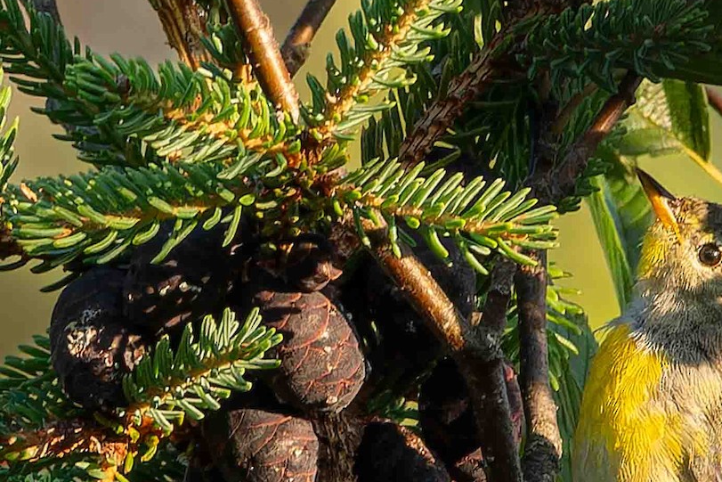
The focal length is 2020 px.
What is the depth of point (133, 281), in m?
0.347
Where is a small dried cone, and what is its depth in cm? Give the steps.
Position in the image: (93, 339)
Edge pixels: (92, 268), (95, 408)
Span in the image = sqrt((95 - 92)^2 + (408 - 268)^2) = 140 px
True span ≈ 2.4 cm
Depth = focal length * true span / span in the image = 2020 * 2.4 / 140 = 34.6 cm
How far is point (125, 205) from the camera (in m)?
0.325
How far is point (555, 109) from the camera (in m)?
0.403
